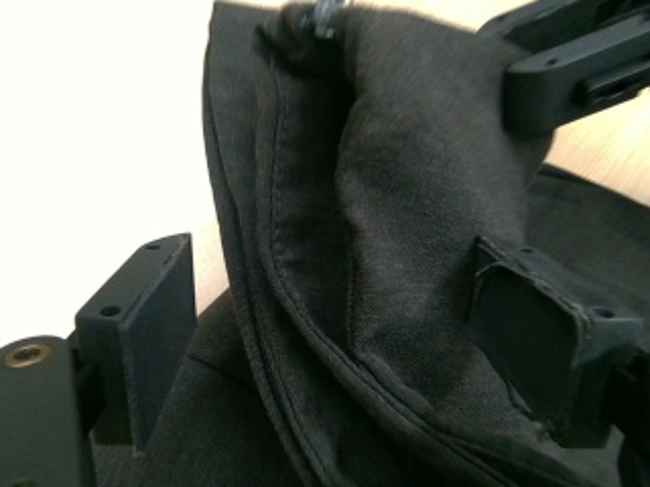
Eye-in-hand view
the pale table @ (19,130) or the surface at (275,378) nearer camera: the surface at (275,378)
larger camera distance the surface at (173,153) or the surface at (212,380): the surface at (173,153)
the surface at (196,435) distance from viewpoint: 124mm
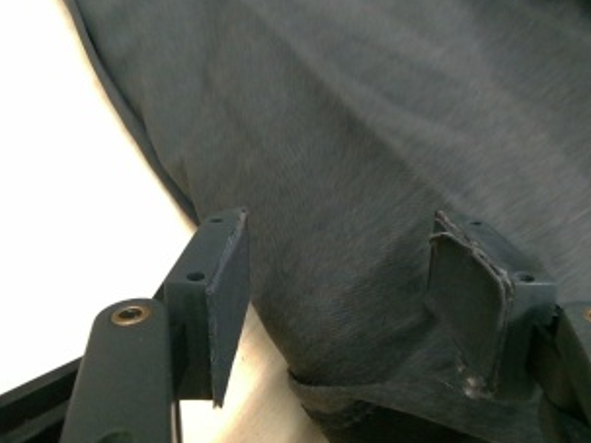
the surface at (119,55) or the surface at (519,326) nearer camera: the surface at (519,326)
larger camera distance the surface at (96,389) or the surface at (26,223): the surface at (26,223)
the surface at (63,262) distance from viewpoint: 146mm
